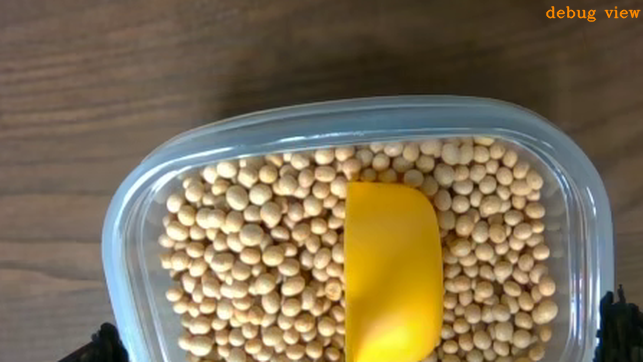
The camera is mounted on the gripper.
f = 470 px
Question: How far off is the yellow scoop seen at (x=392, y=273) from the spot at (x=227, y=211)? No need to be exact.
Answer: roughly 0.06 meters

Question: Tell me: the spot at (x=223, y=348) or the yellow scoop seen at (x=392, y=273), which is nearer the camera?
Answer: The yellow scoop seen at (x=392, y=273) is closer.

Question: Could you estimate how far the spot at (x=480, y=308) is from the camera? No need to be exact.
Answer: The spot at (x=480, y=308) sits about 0.17 meters away.

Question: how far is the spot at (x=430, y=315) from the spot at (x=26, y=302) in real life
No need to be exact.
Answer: They're about 0.22 meters apart.

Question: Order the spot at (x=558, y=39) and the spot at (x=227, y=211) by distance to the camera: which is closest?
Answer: Should be the spot at (x=227, y=211).

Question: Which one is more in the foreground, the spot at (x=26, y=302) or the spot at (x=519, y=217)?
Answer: Looks like the spot at (x=519, y=217).

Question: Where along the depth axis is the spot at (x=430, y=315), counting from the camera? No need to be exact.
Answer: I'd say 0.15 meters.

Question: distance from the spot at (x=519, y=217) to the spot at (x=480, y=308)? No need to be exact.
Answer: Straight line: 0.04 meters.

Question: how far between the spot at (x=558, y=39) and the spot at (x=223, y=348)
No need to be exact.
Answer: Close to 0.18 meters.

